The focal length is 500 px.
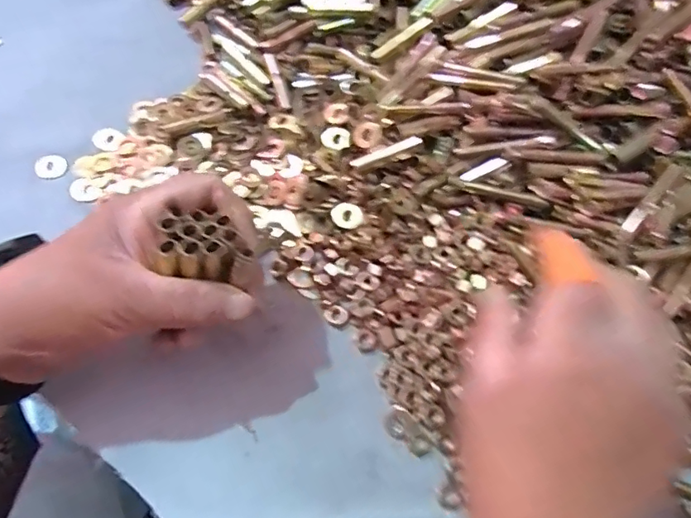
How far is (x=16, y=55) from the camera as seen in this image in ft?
1.274

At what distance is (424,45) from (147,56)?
0.215m

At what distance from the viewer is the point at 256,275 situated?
254 mm

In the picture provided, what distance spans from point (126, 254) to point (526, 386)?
0.181 meters

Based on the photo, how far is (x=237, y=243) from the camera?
24.3 centimetres

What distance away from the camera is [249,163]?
0.337 meters

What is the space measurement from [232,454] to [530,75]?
0.287 metres

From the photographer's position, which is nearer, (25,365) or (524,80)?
(25,365)

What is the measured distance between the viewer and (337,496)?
0.271 metres

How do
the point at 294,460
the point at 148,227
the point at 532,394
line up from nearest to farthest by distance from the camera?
the point at 532,394 < the point at 148,227 < the point at 294,460

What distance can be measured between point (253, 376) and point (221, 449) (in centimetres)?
4.3

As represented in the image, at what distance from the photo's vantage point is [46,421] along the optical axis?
0.354 meters

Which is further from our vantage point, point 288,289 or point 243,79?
point 243,79

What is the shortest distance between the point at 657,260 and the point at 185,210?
0.276 m

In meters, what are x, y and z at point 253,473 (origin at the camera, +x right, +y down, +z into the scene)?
(-0.051, 0.118, 0.277)

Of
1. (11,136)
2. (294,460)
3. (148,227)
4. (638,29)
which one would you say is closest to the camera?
(148,227)

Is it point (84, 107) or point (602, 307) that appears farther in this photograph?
point (84, 107)

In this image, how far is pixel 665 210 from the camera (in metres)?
0.302

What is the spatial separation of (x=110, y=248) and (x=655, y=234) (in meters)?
0.302

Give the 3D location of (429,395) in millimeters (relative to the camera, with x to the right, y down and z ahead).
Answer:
(48, 78, 288)

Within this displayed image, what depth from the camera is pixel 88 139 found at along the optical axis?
0.357 metres

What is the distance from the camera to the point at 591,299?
19.8 cm

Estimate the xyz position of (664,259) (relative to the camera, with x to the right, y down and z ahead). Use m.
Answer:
(0.195, 0.000, 0.311)
